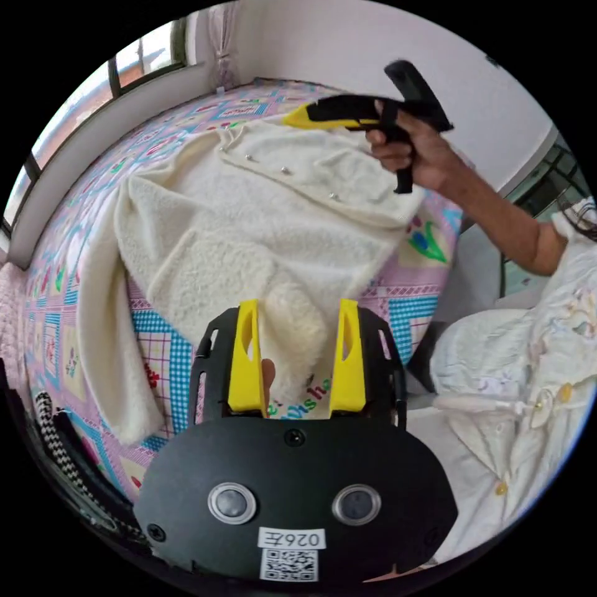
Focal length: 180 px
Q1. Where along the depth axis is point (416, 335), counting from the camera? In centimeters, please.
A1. 22 cm.

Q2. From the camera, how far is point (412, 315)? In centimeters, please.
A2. 23 cm.

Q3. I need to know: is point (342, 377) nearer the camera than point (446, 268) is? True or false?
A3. True.

